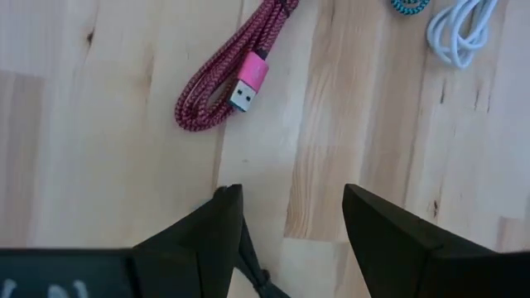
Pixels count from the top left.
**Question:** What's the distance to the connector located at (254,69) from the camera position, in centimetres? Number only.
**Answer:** 13.5

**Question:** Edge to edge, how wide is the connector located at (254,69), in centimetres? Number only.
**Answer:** 1.3

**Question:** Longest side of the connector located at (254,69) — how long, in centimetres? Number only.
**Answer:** 2.9

